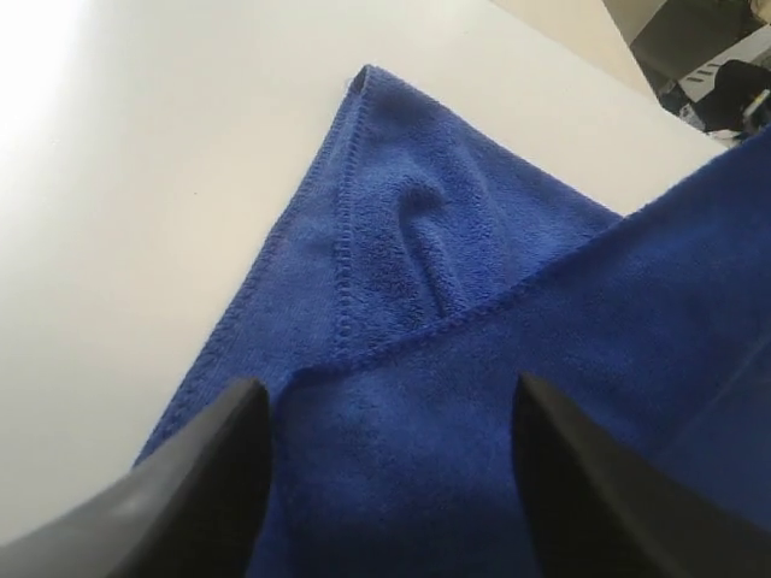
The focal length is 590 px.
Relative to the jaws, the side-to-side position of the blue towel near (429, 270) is 16 millimeters to the right.
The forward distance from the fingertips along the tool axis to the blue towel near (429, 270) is 115 millimeters.
